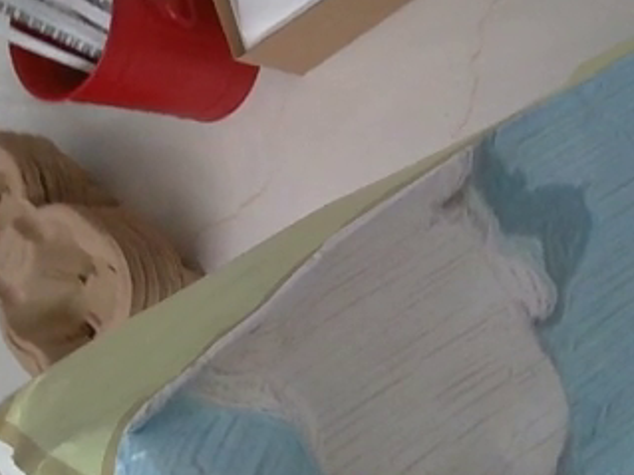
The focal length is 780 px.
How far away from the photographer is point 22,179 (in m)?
0.490

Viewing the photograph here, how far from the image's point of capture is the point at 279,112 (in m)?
0.477

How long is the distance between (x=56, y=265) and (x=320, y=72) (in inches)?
8.07

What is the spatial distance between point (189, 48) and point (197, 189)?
0.111 m

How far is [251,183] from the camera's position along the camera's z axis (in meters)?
0.491

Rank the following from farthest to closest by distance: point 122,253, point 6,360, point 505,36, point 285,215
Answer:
point 6,360 > point 285,215 > point 122,253 > point 505,36

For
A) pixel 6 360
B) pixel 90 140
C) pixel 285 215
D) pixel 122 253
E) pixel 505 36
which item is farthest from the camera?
pixel 6 360

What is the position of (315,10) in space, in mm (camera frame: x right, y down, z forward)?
(-1, -116, 401)

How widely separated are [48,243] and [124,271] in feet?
0.256

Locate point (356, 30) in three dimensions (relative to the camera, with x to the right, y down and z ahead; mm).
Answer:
(22, -114, 432)

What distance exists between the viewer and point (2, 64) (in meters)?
0.667

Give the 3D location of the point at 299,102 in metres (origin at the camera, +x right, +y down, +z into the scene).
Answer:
(-0.011, -0.081, 0.468)

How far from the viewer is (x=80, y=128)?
0.600 meters

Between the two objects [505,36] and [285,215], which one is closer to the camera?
[505,36]

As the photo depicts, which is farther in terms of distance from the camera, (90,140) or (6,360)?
(6,360)

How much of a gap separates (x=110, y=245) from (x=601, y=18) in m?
0.281

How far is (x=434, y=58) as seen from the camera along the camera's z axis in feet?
1.352

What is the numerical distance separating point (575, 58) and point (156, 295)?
258 millimetres

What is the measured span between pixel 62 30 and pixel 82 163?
0.165m

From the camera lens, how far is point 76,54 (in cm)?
46.8

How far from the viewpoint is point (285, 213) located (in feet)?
1.563

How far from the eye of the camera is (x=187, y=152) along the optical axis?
20.74 inches
